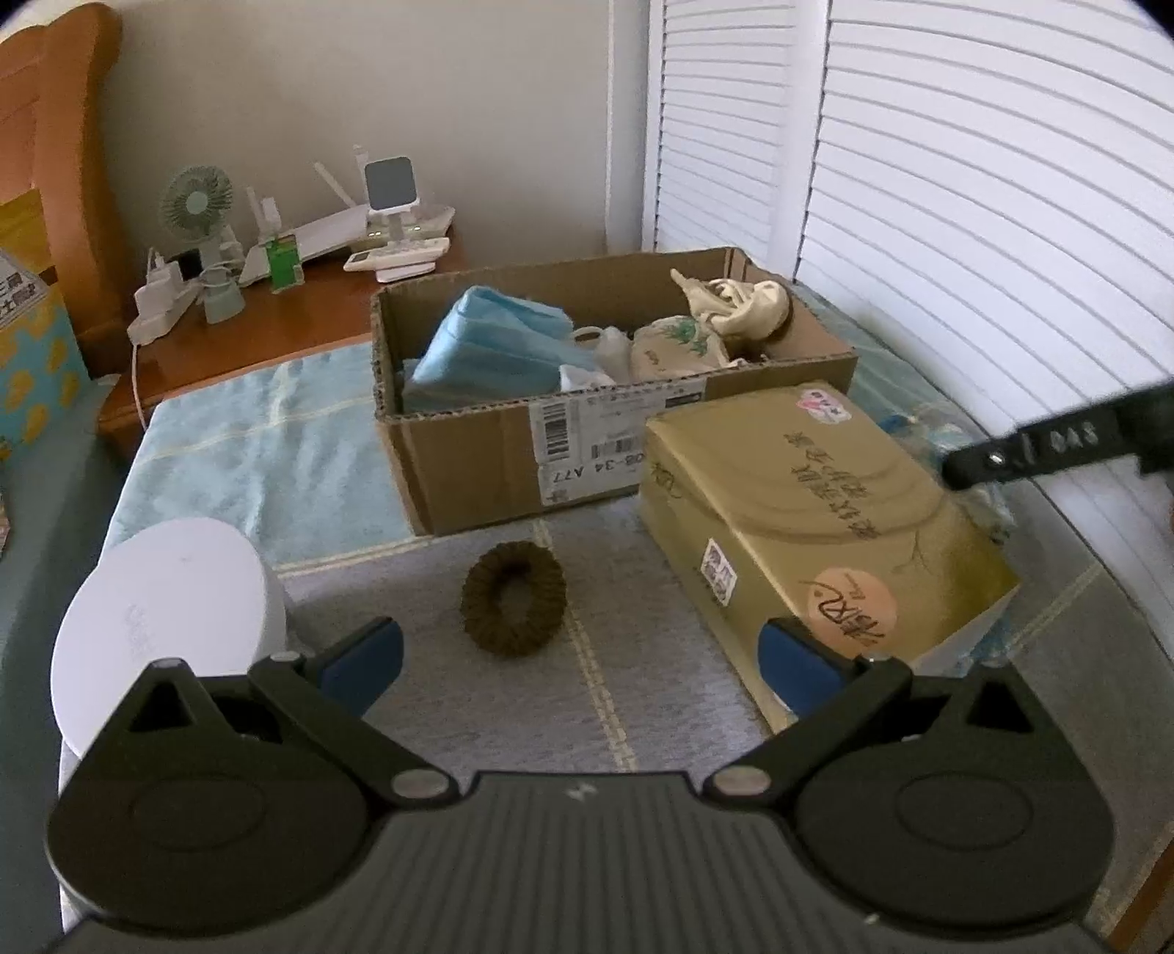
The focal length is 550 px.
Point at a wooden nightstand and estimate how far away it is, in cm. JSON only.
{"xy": [328, 312], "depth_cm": 55.0}
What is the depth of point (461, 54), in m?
0.63
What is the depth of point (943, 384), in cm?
34.8
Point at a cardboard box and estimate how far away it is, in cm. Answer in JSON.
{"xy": [780, 505], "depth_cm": 17.4}
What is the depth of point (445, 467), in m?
0.21
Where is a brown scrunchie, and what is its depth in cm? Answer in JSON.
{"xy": [519, 558], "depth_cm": 21.7}
